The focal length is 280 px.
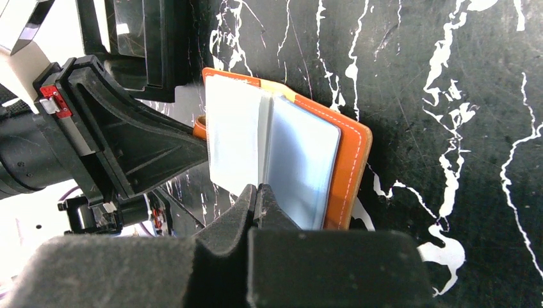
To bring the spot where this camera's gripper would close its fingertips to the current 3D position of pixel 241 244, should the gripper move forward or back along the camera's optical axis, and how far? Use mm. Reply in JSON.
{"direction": "back", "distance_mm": 78}

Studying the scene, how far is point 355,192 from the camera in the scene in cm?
13.5

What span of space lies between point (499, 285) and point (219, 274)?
11.3 centimetres

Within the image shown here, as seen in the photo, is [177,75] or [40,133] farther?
[177,75]

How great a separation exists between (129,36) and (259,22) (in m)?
0.21

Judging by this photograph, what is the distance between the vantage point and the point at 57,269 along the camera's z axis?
0.03 m

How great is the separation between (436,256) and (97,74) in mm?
233

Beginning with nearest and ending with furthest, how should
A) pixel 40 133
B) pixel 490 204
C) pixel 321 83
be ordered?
pixel 490 204
pixel 321 83
pixel 40 133

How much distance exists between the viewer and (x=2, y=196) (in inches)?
7.47

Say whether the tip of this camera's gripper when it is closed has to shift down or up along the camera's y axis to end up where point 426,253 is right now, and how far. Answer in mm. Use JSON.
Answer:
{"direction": "down", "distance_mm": 26}

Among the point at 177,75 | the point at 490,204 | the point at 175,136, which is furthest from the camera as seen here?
the point at 177,75

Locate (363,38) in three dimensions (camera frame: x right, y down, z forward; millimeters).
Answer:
(43, -55, 129)

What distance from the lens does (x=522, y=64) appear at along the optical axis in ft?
0.28

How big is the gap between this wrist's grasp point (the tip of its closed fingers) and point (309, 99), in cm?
5.6

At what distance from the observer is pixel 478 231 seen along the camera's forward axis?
0.10 meters

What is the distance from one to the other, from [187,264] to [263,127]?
0.476ft

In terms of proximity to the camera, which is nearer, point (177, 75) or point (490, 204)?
point (490, 204)

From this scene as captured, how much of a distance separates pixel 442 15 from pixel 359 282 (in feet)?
0.36

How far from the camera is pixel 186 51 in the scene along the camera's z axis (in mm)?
280

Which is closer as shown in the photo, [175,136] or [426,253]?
[426,253]

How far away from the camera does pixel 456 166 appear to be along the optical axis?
0.353 ft

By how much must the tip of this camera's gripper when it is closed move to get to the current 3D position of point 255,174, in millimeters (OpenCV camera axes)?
(-4, -5, 47)

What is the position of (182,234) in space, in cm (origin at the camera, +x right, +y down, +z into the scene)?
(-14.3, 12.4, 44.2)

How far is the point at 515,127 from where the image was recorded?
9.1cm

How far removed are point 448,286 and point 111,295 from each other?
0.14 metres

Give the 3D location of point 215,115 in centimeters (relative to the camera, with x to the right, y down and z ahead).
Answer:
(-4.2, -3.1, 20.8)

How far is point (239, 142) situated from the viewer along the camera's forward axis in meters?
0.20
